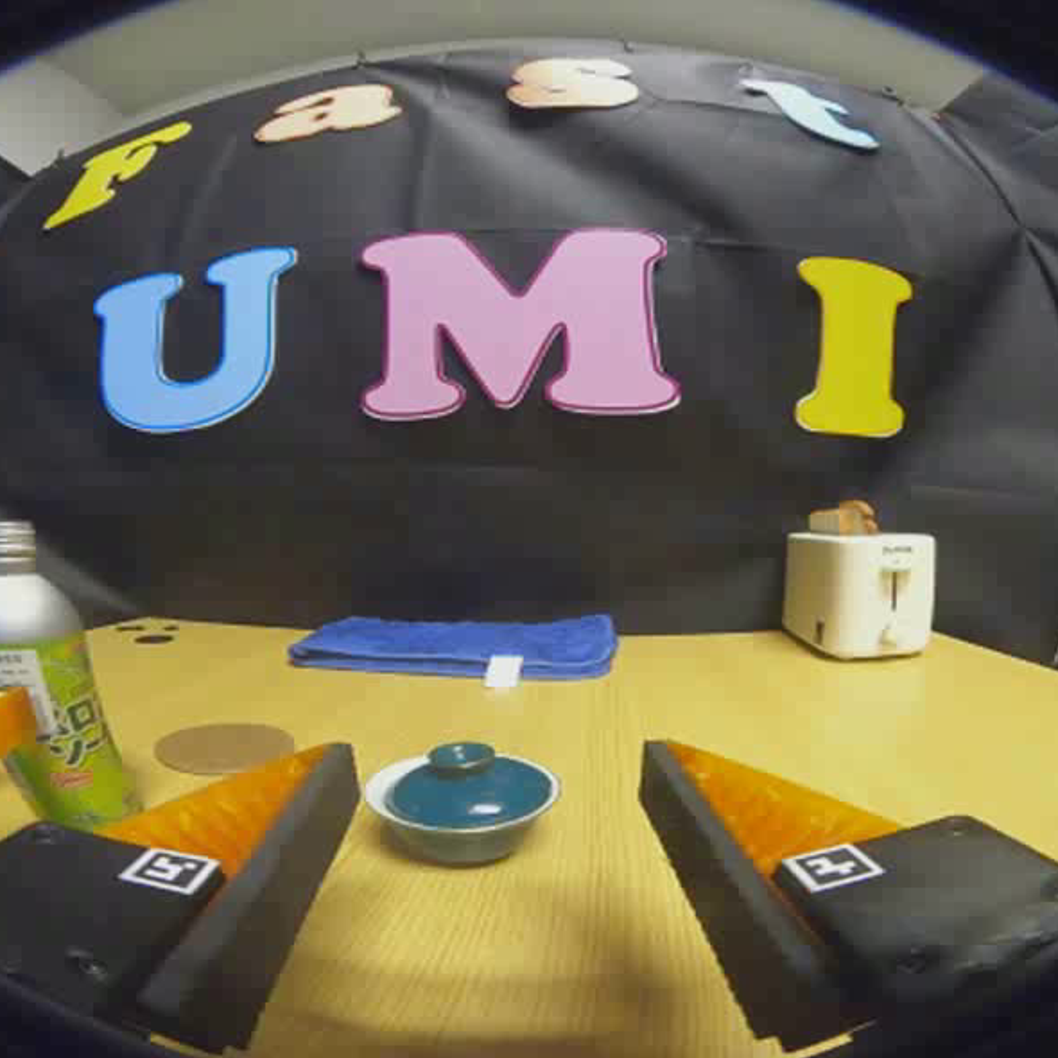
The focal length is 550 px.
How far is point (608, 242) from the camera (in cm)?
50.0
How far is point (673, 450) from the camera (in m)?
0.583
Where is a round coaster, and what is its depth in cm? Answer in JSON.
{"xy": [212, 750], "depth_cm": 30.6}
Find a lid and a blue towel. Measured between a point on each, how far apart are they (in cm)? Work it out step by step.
Lid: pixel (474, 791), depth ≈ 20.8 cm
Blue towel: pixel (562, 648), depth ≈ 56.7 cm
Difference in the image plane ≈ 7.9 cm
Depth difference = 56.7 − 20.8 = 35.9 cm
Straight-line distance = √(difference in the image plane² + depth difference²) = √(7.9² + 35.9²) = 36.8 cm
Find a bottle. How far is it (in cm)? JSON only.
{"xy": [85, 791], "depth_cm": 15.9}
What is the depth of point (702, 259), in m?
0.496
